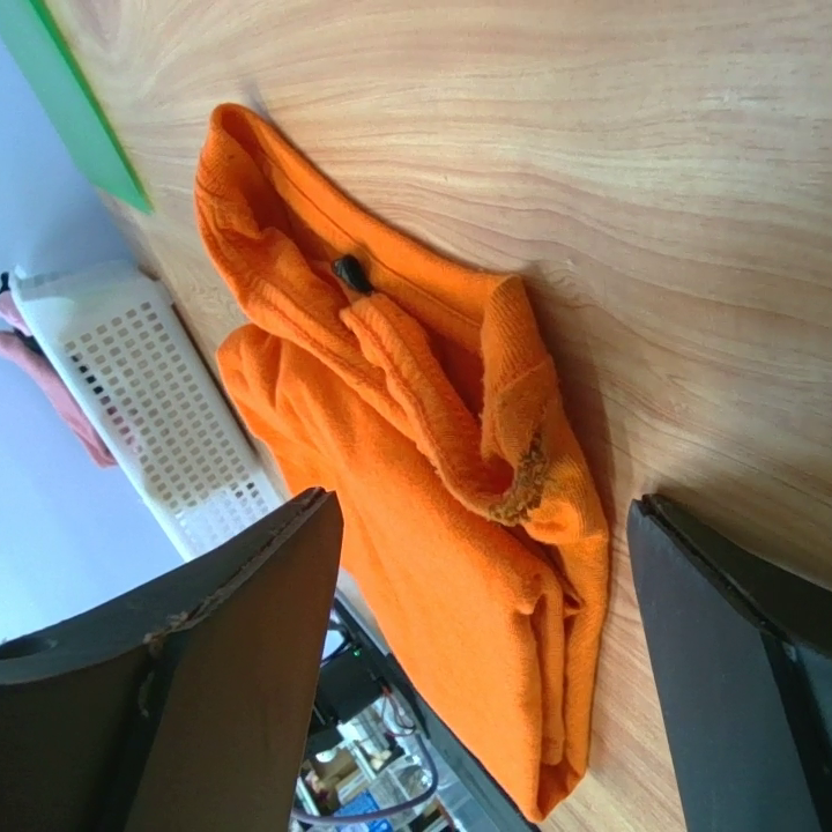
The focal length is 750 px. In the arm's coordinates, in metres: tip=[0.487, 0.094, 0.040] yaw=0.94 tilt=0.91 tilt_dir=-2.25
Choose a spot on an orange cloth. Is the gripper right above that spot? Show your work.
Orange cloth: pixel (364, 377)
Going straight down, the gripper lands at: (510, 481)
Offset right in the image ≈ -0.060 m
Offset up in the image ≈ -0.018 m (as if seen from straight overhead; perspective puts the point's pixel above the landing spot)
Image right, in the arm's axes = (cos(yaw), sin(yaw)) = (cos(0.94), sin(0.94)) = (0.590, 0.808)
Image up, in the arm's axes = (-sin(yaw), cos(yaw)) = (-0.808, 0.590)
Move = offset right × image right + offset up × image up = -0.060 × (0.590, 0.808) + (-0.018) × (-0.808, 0.590) = (-0.021, -0.059) m
Target = tip + move = (0.487, 0.094) + (-0.021, -0.059) = (0.466, 0.035) m
Length of the move = √((-0.021)² + (-0.059)²) = 0.063 m
Lined up (within 0.02 m)? 0.063 ≥ 0.02, so no
